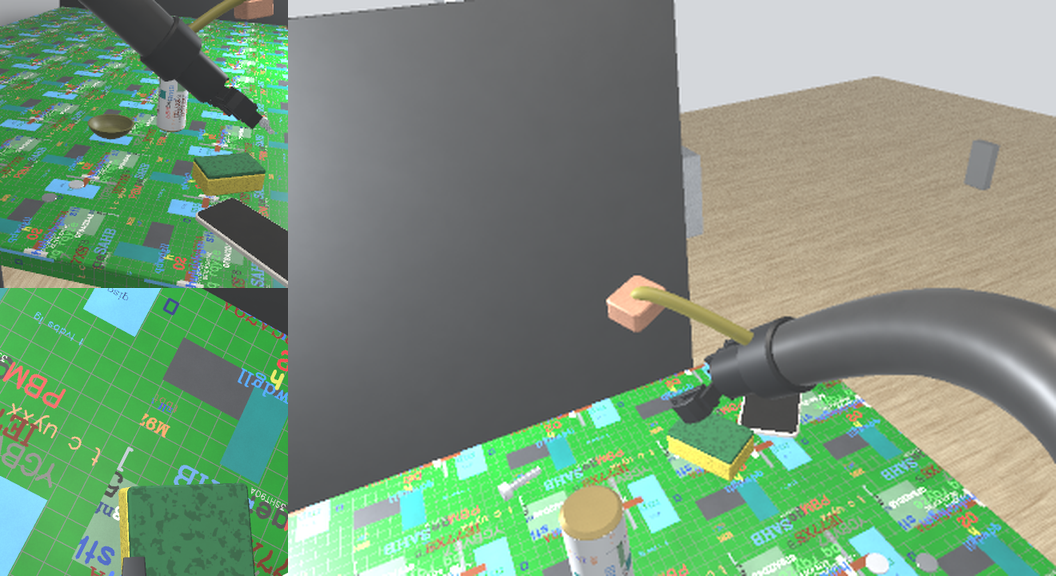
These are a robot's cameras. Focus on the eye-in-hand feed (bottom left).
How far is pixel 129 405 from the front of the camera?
231mm

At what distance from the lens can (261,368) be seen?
0.820ft

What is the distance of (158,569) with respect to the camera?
18.6cm

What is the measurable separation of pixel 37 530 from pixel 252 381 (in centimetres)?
14.4

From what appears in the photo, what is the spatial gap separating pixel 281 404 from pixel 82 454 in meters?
0.117

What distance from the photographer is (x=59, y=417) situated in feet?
0.727

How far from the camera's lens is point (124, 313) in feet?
0.782

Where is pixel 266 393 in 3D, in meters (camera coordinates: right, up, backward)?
(0.069, 0.022, -0.248)

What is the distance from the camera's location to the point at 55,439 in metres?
0.219

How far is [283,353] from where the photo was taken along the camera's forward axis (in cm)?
25.5

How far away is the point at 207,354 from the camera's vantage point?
245 mm

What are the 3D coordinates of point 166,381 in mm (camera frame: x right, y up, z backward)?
(13, 28, -237)

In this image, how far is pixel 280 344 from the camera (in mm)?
255

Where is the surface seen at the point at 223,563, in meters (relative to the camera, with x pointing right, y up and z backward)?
(0.035, -0.059, -0.193)

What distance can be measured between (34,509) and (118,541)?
0.153ft
